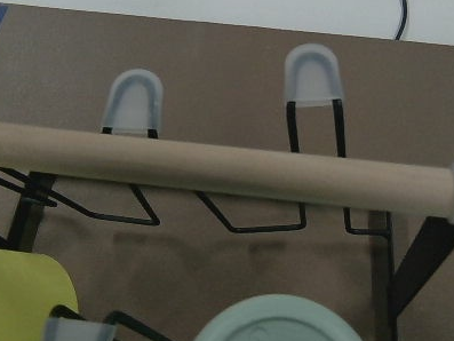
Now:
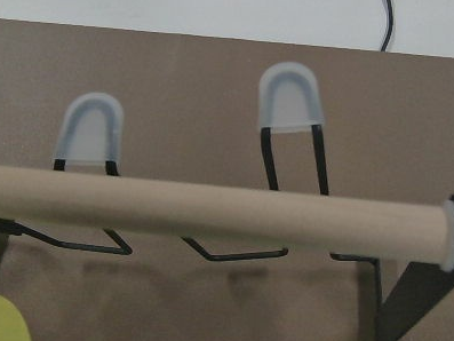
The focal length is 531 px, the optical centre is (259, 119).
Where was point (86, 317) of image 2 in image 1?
[116, 283]
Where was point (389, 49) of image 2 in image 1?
[403, 38]
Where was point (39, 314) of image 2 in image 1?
[73, 280]
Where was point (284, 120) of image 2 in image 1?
[307, 95]
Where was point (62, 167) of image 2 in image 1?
[110, 133]
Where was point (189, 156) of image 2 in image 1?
[212, 136]
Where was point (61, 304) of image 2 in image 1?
[93, 272]
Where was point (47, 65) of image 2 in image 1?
[77, 50]
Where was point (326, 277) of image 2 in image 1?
[341, 250]
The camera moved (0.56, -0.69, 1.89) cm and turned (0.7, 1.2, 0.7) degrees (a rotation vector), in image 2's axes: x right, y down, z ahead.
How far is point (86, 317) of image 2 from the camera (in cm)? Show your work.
In image 1: (116, 283)
Lens distortion: small
With the camera's turn undone = (116, 283) rotated by (-0.7, -1.2, -0.7) degrees = (105, 293)
Disparity in y = 293 − 317 = -24 px
Pixels from centre = 293 − 119 = 174 px
Depth = (focal length × move down − pixels from centre × move ahead) ÷ disparity = (531 × (-0.69) − 174 × 1.89) ÷ (-24) = (-366.39 − 328.86) ÷ (-24) = -695.25 ÷ (-24) = 29.0 cm
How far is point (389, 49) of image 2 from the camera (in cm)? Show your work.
In image 1: (403, 38)
Lens distortion: small
With the camera's turn undone = (403, 38) rotated by (-0.7, -1.2, -0.7) degrees = (390, 43)
Disparity in y = 43 − 49 = -6 px, too small to triangulate
Depth ≈ 50.5 cm
